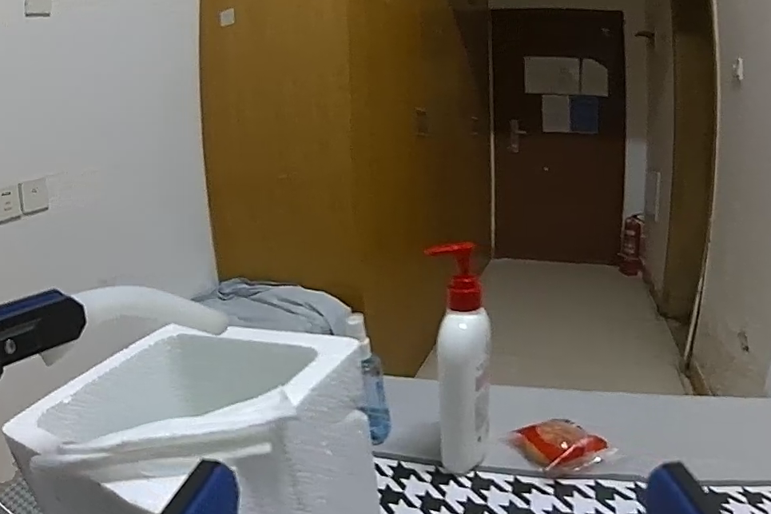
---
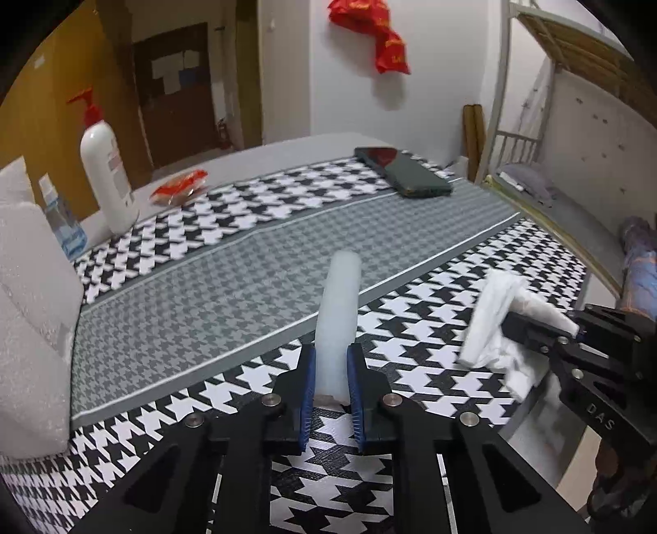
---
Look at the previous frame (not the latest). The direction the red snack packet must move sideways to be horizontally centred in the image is left.
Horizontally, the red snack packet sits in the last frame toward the left.
